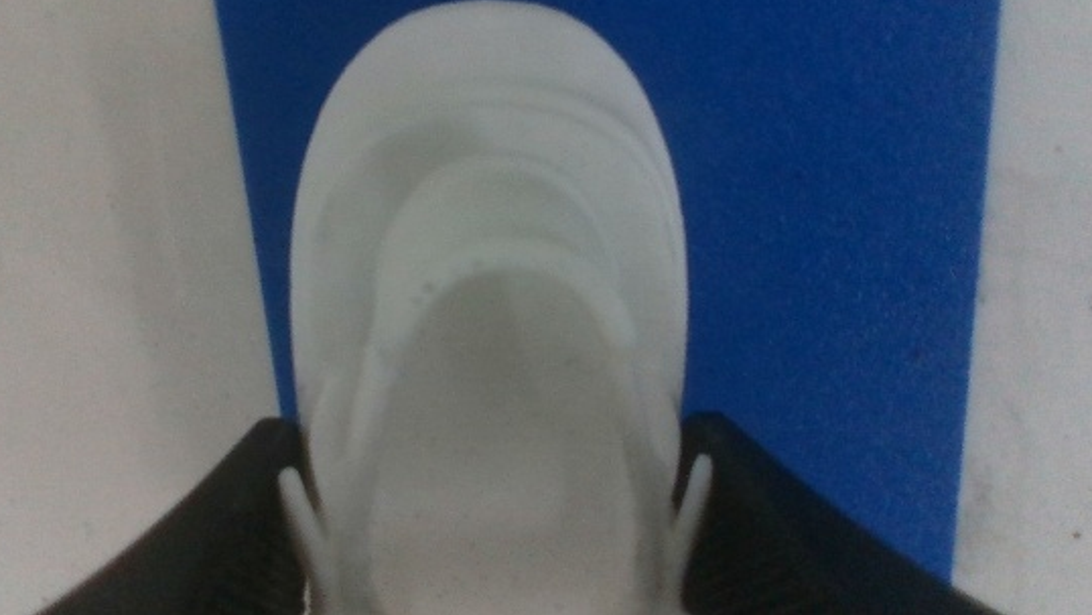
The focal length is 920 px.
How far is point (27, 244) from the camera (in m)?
0.150
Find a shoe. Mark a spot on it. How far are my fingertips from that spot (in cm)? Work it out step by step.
Where the fingertips would meet: at (499, 479), depth ≈ 11.9 cm
Shoe: at (490, 250), depth ≈ 11.8 cm
Forward = object depth - fingertip depth = 11.8 - 11.9 = -0.1 cm
Right of the fingertips ≈ -0.1 cm
Down from the fingertips ≈ -3.0 cm
Distance = sqrt(forward^2 + right^2 + down^2) = sqrt((-0.1)^2 + (-0.1)^2 + (-3.0)^2) = 3.0 cm
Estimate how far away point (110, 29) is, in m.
0.138
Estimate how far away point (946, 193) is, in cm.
12.0
